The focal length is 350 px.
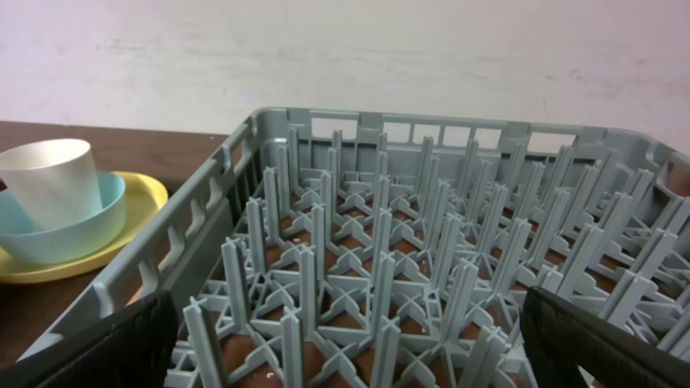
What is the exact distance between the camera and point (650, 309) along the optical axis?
298mm

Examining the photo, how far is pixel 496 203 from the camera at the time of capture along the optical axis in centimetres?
33.0

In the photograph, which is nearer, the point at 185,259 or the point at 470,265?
the point at 470,265

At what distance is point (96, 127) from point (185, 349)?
21.99 inches

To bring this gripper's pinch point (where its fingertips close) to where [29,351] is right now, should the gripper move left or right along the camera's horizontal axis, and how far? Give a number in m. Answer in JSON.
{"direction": "left", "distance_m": 0.133}

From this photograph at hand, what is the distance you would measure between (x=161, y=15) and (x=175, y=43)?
1.66 inches

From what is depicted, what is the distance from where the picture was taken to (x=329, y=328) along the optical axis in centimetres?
26.9

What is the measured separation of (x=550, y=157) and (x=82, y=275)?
52.2 centimetres

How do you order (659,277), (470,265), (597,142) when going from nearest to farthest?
1. (470,265)
2. (659,277)
3. (597,142)

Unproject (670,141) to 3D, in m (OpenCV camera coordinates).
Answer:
(0.544, -0.084, 0.574)

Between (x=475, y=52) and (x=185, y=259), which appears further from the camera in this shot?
(x=475, y=52)

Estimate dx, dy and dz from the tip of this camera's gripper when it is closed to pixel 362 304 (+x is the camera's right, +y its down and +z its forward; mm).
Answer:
(18, 61, 203)

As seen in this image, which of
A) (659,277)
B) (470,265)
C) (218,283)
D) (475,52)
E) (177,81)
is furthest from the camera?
(177,81)

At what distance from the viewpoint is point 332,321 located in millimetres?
283

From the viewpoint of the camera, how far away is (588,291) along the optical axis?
1.039 feet

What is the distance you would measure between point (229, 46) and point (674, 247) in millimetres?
626

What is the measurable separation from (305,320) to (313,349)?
0.86 inches

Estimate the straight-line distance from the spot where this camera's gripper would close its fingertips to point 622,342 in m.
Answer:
0.061

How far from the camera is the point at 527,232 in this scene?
0.277 metres

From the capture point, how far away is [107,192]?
0.379m

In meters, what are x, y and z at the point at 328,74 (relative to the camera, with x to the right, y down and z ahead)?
(-0.022, -0.188, 0.560)

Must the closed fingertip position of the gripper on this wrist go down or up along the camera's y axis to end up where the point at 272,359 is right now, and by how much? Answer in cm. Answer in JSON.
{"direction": "down", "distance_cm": 8.2}

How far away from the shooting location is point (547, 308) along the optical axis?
8.5 cm

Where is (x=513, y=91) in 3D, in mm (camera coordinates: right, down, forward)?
(273, -161, 553)

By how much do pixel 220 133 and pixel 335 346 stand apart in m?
0.477

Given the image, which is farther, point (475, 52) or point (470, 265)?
point (475, 52)

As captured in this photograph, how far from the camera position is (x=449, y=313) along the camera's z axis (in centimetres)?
25.7
